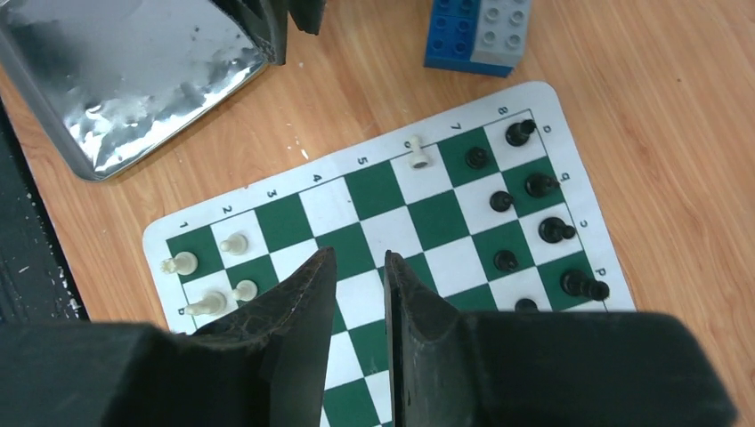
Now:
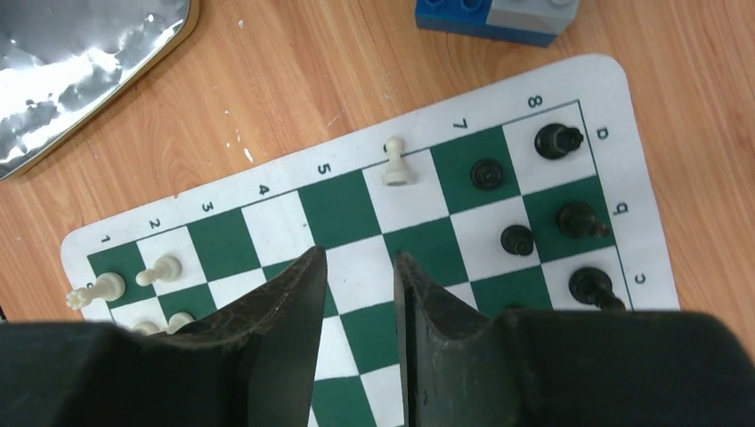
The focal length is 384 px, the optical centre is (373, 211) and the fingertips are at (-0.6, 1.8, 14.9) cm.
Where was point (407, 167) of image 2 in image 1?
[426, 154]
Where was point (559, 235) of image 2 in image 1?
[528, 196]
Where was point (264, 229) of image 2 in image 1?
[317, 207]
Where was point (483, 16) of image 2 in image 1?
[468, 56]
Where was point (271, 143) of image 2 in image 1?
[322, 145]
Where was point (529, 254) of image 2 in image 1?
[509, 210]
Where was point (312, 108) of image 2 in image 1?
[352, 120]
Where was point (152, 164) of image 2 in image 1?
[227, 164]
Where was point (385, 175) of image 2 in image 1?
[412, 159]
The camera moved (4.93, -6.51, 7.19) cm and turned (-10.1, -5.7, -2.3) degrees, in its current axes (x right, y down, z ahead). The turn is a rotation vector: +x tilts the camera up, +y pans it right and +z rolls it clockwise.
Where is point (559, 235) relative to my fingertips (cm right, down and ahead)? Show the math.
Same point in image 1: (528, 196)
Lens distortion: small
Without the rotation = (528, 196) rotated by (10.1, 5.7, 2.3) degrees = (581, 132)
Parallax in y = 132 − 235 = -103 px
Pixels from centre = 132 − 211 = -79 px
Depth = (focal length × move down − pixels from centre × move ahead) / parallax = (384 × (-6.51) − (-79) × 7.19) / (-103) = (-2499.84 − (-568.01)) / (-103) = -1931.83 / (-103) = 18.8 cm
Right of the camera = (x − centre x) × depth / focal length = (559 − 373) × 18.8 / 384 = 9.1 cm
Down from the camera = (y − centre y) × depth / focal length = (235 − 211) × 18.8 / 384 = 1.2 cm
Offset = (right, down, depth) − fingertips = (9.1, 1.2, 18.8) − (-0.6, 1.8, 14.9) = (9.7, -0.6, 3.9) cm
Between the fingers? no
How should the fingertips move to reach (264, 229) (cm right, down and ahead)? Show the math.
Same point in image 1: (317, 207)
Lens distortion: small
Without the rotation = (317, 207) rotated by (10.1, 5.7, 2.3) degrees = (357, 137)
Parallax in x = 357 − 264 = 93 px
Pixels from centre = 357 − 373 = -16 px
Depth = (focal length × move right − pixels from centre × move ahead) / parallax = (384 × 4.93 − (-16) × 7.19) / 93 = (1893.12 − (-115.04)) / 93 = 2008.16 / 93 = 21.6 cm
Right of the camera = (x − centre x) × depth / focal length = (264 − 373) × 21.6 / 384 = -6.1 cm
Down from the camera = (y − centre y) × depth / focal length = (229 − 211) × 21.6 / 384 = 1.0 cm
Offset = (right, down, depth) − fingertips = (-6.1, 1.0, 21.6) − (-0.6, 1.8, 14.9) = (-5.5, -0.8, 6.7) cm
Between the fingers? no
